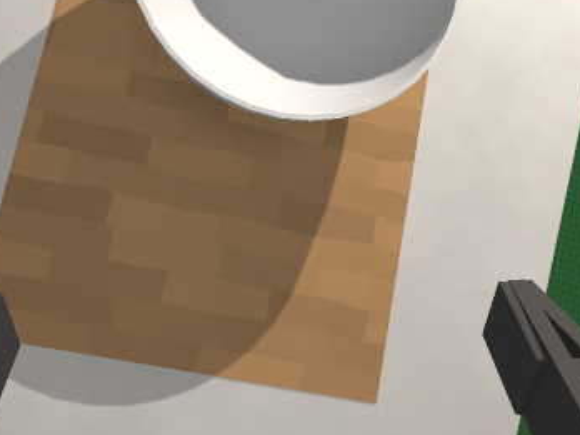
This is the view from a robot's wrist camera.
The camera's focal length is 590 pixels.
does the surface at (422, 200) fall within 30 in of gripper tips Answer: yep
